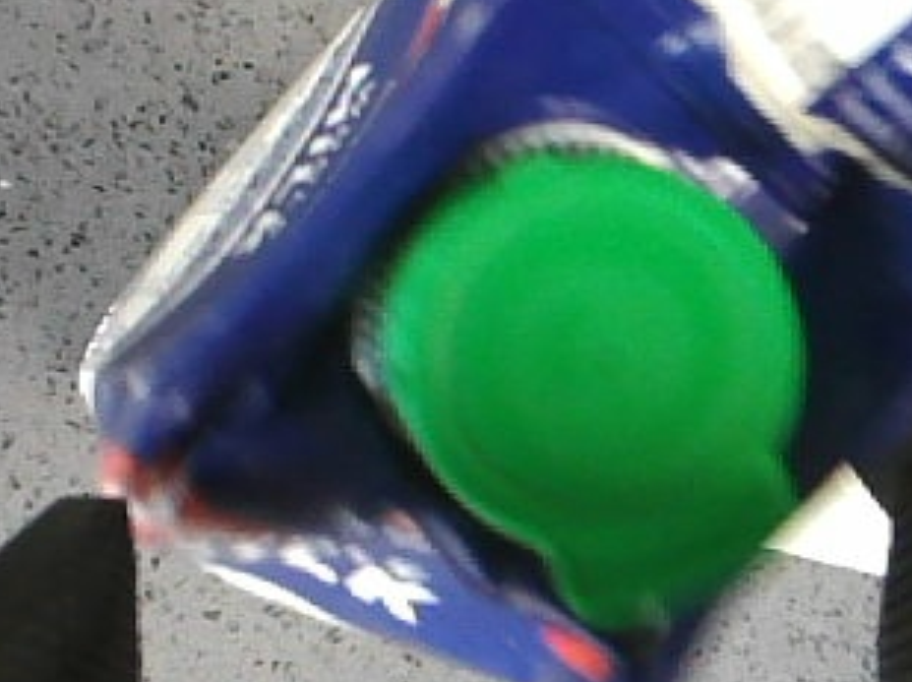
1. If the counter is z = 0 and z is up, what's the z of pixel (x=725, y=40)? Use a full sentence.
Pixel (x=725, y=40) is 20.3 cm above the counter.
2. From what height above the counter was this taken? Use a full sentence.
The camera is 30.6 cm above the counter.
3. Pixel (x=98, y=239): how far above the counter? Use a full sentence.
Pixel (x=98, y=239) is 0.0 cm above the counter.
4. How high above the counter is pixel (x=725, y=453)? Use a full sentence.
Relative to the counter, the height of pixel (x=725, y=453) is 20.2 cm.
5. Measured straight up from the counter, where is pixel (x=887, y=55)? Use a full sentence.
Relative to the counter, the height of pixel (x=887, y=55) is 20.9 cm.
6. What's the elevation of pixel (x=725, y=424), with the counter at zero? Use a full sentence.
Pixel (x=725, y=424) is 20.3 cm above the counter.
